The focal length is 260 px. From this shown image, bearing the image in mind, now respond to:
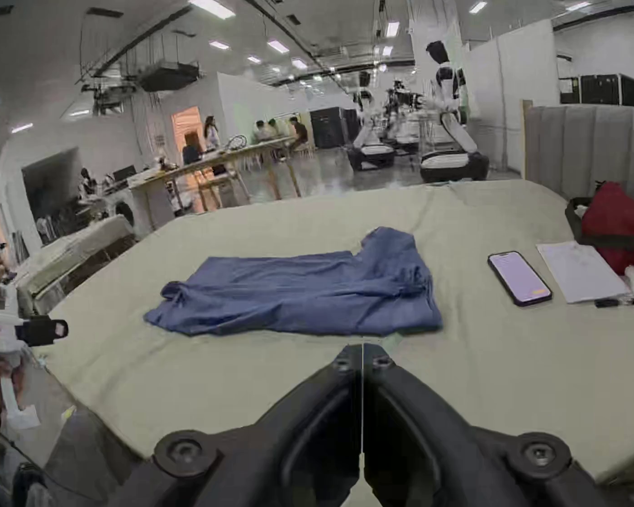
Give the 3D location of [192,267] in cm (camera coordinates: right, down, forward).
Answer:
(-40.1, 4.7, 77.0)

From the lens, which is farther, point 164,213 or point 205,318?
point 164,213

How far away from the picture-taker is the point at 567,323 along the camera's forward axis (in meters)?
0.258

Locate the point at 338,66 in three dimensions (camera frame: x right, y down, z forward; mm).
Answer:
(460, -6037, 6859)

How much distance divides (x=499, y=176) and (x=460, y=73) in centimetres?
132.2

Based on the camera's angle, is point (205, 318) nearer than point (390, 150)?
Yes

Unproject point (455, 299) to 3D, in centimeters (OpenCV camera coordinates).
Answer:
(23.9, 8.5, 39.8)

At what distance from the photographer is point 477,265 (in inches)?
18.09

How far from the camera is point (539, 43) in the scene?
120.8 cm

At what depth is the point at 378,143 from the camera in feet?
12.437

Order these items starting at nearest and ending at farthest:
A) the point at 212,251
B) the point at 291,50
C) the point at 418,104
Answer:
the point at 212,251
the point at 418,104
the point at 291,50

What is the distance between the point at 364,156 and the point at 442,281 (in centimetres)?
351.8

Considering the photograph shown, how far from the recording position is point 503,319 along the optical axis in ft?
1.063

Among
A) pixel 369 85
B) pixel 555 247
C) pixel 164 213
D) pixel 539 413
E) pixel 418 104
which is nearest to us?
pixel 539 413

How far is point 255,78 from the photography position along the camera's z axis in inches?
274.57

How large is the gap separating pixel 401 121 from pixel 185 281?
4.879 meters

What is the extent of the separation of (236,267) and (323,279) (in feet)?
0.887

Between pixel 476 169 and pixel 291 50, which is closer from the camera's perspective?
pixel 476 169

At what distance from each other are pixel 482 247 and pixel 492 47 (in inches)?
135.22

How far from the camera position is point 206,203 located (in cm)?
374.3

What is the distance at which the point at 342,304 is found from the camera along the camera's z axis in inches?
17.58

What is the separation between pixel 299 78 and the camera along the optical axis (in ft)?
22.299

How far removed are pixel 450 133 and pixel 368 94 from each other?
67.30 inches
